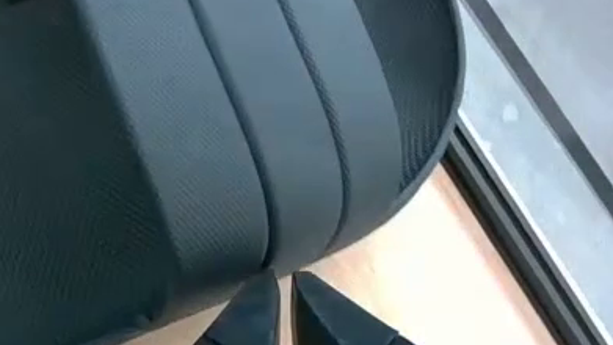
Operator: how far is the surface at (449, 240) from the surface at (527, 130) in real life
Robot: Straight line: 4.6 feet.
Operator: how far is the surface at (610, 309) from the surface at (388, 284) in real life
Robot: Straight line: 4.9 feet.
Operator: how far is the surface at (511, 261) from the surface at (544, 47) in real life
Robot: Straight line: 5.2 feet.
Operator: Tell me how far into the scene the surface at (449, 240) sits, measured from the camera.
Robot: Its depth is about 1.2 feet.
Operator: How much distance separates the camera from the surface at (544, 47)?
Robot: The surface at (544, 47) sits about 5.7 feet away.
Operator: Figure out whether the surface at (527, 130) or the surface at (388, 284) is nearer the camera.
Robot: The surface at (388, 284) is closer to the camera.
